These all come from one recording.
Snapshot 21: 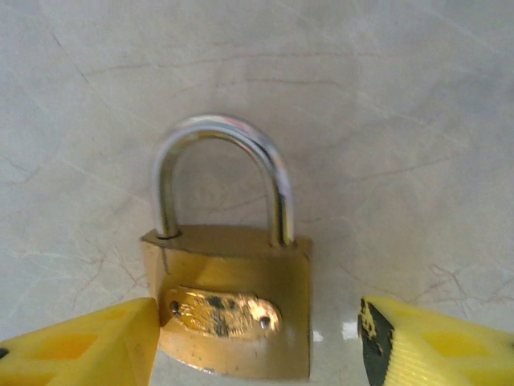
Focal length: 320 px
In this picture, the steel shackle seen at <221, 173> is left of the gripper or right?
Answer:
left
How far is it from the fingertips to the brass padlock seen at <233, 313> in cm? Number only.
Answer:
1.5
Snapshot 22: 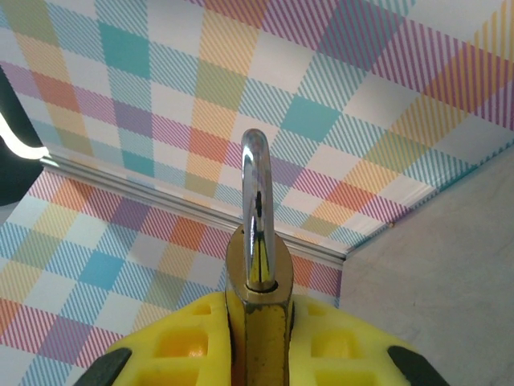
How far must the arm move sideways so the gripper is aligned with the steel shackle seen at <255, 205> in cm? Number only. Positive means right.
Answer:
-0.1
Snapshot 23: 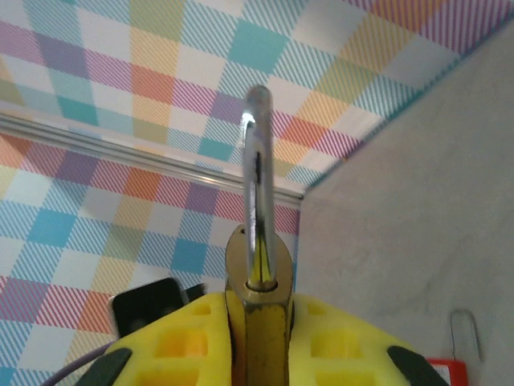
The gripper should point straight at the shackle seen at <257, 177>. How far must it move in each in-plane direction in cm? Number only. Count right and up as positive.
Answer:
(-0.1, +4.7)
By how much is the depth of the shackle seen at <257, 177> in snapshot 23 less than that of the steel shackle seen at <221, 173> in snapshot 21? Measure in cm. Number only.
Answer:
2.3
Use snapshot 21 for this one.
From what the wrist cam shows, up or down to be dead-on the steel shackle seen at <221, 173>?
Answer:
up
